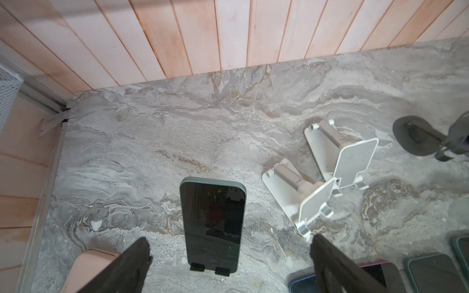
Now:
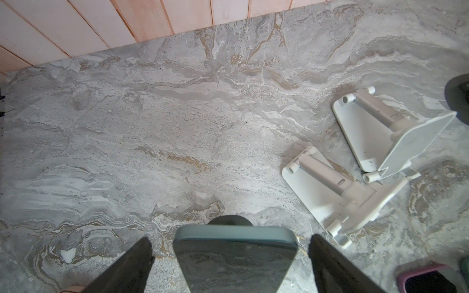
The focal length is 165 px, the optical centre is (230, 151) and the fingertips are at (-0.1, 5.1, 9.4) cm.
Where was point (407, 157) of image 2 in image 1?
[354, 171]
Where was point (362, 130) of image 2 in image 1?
[325, 151]
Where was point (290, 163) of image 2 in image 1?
[268, 170]
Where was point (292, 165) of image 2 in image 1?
[268, 171]
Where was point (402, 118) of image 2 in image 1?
[346, 141]
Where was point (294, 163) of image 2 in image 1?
[270, 169]
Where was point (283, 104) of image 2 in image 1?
[267, 127]
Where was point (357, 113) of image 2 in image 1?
[321, 137]
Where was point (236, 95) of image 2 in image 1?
[233, 118]
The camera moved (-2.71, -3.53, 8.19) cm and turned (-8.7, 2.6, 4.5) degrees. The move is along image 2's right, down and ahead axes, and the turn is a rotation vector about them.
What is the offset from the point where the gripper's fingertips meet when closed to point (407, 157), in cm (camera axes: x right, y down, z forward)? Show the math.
In image 1: (354, 171)
Lens distortion: small
Without the rotation = (354, 171) rotated by (8.7, -2.6, -4.5) degrees = (343, 136)
Parallax in x = 343 − 407 = -64 px
Pixels from centre = 343 − 230 = 113 px
Depth = (focal length × move right − pixels from centre × move ahead) / parallax = (165 × (-2.71) − 113 × 8.19) / (-64) = (-447.15 − 925.47) / (-64) = -1372.62 / (-64) = 21.4 cm
Right of the camera ≈ 23.1 cm
Down from the camera ≈ 0.7 cm
From the fingertips = (right, down, depth) − fingertips = (23.1, 0.7, 21.4) − (-0.1, 5.1, 9.4) = (23.2, -4.4, 12.0) cm
Would closing now pinch that exact spot? no
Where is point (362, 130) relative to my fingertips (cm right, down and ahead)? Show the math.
In image 1: (325, 151)
Lens distortion: small
Without the rotation = (325, 151) rotated by (8.7, -2.6, -4.5) degrees = (315, 119)
Parallax in x = 315 − 362 = -47 px
Pixels from centre = 315 − 230 = 85 px
Depth = (focal length × move right − pixels from centre × move ahead) / parallax = (165 × (-2.71) − 85 × 8.19) / (-47) = (-447.15 − 696.15) / (-47) = -1143.3 / (-47) = 24.3 cm
Right of the camera ≈ 19.6 cm
Down from the camera ≈ -2.8 cm
From the fingertips = (right, down, depth) − fingertips = (19.6, -2.8, 24.3) − (-0.1, 5.1, 9.4) = (19.7, -7.9, 14.9) cm
Would closing now pinch that exact spot? no
